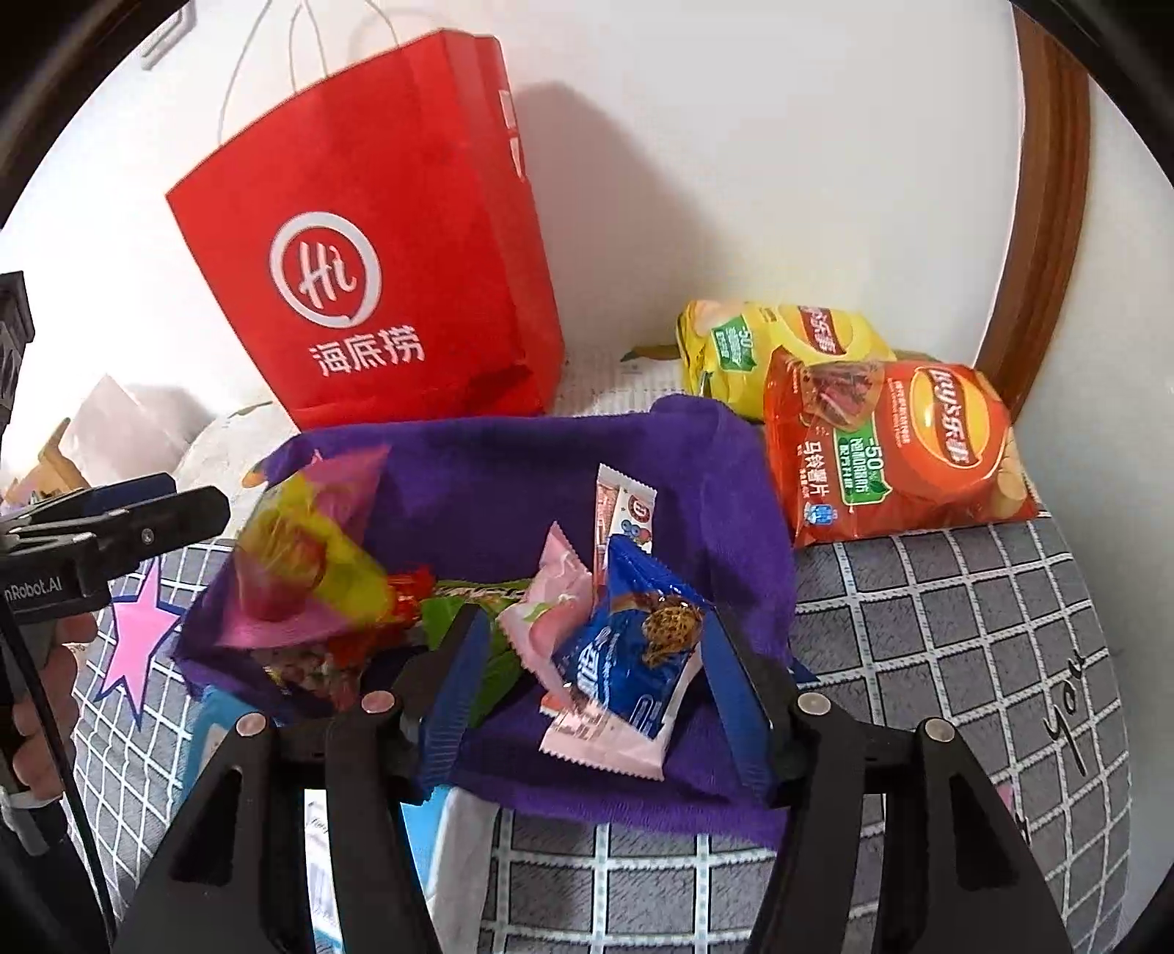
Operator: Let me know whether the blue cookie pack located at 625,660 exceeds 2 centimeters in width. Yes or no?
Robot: yes
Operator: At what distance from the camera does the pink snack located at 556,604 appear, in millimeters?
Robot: 167 millimeters
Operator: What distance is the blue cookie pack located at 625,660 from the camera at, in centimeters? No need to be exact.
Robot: 15 centimeters
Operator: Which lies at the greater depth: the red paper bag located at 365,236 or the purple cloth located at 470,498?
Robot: the purple cloth
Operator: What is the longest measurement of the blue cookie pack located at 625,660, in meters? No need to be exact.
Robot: 0.06 meters
